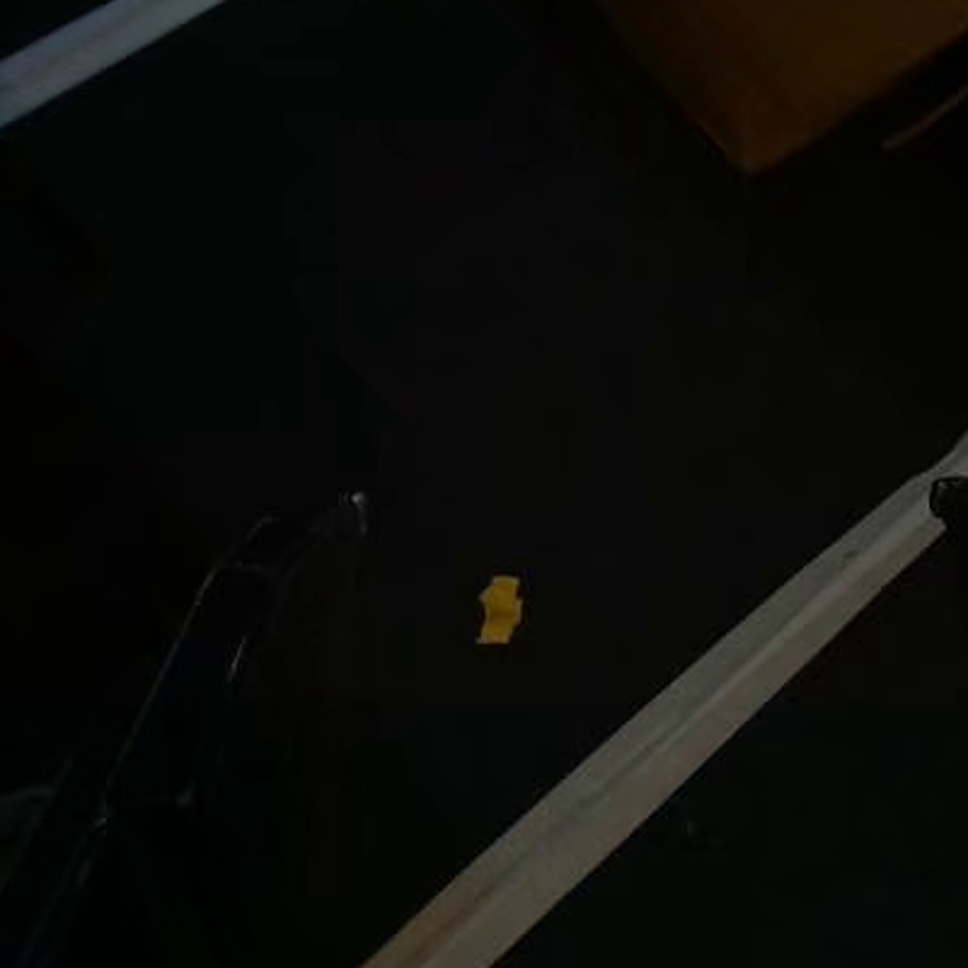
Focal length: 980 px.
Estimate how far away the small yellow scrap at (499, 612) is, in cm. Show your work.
True size ≈ 3.8 cm
Endpoints: (498, 645), (502, 578)
Apparent size = sqrt((502 - 498)^2 + (645 - 578)^2) = 67 px
Depth = focal length * true size / apparent size = 980 * 3.8 / 67 = 55.6 cm
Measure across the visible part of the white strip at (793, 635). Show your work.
True size ≈ 4.5 cm
Endpoints: (763, 603), (812, 656)
Apparent size = sqrt((812 - 763)^2 + (656 - 603)^2) = 72 px
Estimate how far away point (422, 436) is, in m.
0.557
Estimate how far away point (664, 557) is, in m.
0.583
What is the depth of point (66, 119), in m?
0.535
